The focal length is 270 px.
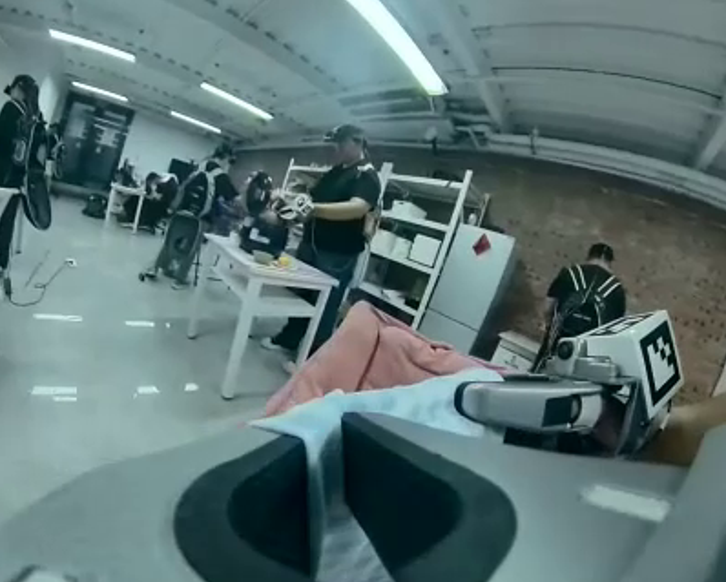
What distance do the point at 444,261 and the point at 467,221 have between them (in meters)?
0.485

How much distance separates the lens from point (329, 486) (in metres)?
0.098

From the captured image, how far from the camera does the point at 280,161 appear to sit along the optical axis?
15.620ft

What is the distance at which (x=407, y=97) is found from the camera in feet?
9.329

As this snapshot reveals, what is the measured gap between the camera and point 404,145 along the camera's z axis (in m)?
3.657

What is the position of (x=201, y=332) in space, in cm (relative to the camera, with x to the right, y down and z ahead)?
(-122.6, 33.6, 190.1)

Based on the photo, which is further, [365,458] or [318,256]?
[318,256]

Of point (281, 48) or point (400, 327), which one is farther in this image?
point (281, 48)

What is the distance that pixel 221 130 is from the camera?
4510mm

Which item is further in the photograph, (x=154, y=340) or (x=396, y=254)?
(x=396, y=254)

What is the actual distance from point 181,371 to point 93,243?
109.06 inches

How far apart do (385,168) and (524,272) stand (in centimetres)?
191.7

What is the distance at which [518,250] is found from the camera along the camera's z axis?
110.55 inches

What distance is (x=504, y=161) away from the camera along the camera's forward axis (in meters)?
2.927

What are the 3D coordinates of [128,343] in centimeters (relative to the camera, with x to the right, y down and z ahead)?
(-144.9, 35.4, 136.8)

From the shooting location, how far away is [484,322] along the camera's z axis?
2.414 meters

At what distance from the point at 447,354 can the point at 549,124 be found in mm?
3099

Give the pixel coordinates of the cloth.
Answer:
(331, 495)
